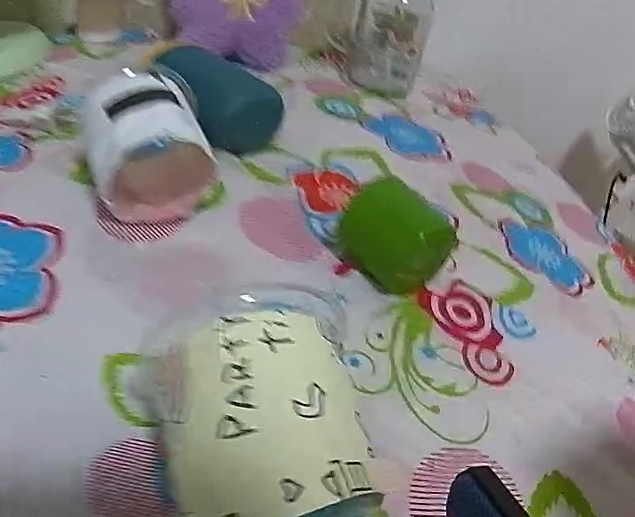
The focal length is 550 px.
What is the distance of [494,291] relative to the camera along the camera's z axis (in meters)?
0.329

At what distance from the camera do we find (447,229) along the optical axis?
286 mm

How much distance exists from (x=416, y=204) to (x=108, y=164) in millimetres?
160

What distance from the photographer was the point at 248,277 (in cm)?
28.1

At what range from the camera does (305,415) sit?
0.152 m

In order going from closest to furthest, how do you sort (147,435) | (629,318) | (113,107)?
(147,435), (113,107), (629,318)

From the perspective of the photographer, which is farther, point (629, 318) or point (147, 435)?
point (629, 318)

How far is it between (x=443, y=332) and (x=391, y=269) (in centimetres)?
4.5

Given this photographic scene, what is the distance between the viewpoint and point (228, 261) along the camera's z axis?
0.288 metres

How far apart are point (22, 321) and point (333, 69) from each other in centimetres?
47.4

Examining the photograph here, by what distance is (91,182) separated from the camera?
12.49 inches

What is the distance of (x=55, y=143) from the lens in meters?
0.346

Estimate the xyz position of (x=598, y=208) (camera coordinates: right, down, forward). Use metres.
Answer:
(0.547, -0.105, 0.961)

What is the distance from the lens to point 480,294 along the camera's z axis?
0.320 meters

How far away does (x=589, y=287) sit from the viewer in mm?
369

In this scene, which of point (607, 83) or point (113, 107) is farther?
point (607, 83)

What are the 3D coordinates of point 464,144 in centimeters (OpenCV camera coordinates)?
(14.4, -11.0, 51.2)

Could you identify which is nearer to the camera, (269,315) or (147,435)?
(269,315)

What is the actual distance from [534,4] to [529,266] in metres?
0.520

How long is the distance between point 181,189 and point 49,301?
0.311 ft

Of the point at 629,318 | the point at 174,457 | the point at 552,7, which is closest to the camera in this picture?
the point at 174,457

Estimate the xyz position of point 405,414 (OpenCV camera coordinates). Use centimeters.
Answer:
(4.1, 6.8, 23.6)

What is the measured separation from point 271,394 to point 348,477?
0.033 m
